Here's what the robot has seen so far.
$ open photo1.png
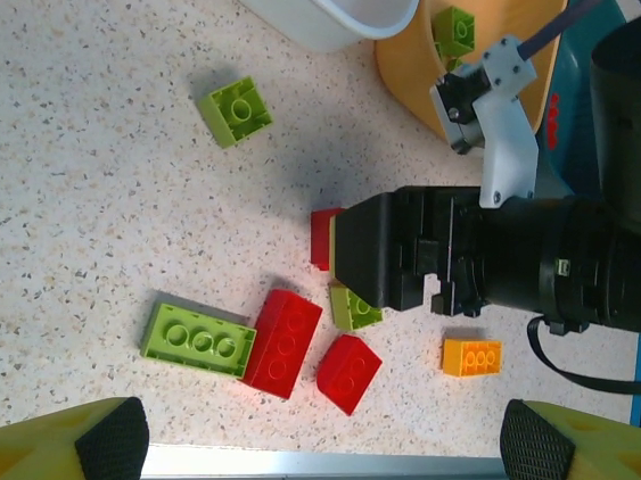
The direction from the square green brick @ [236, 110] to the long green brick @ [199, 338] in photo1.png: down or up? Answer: Down
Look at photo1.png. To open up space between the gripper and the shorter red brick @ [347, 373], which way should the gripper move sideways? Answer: Left
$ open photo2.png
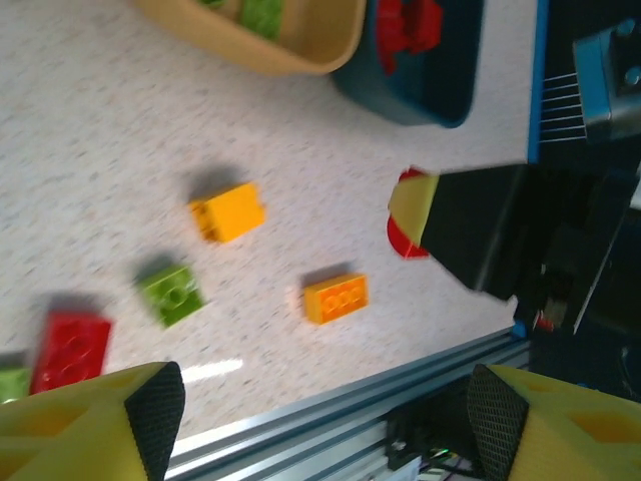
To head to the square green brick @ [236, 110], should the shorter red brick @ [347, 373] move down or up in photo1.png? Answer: Up
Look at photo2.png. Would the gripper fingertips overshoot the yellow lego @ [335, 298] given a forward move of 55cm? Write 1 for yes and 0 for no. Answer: 1
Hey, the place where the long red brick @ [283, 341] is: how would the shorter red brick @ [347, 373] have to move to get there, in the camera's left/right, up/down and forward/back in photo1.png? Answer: Left: 4.3cm, up: 2.8cm, back: 3.1cm
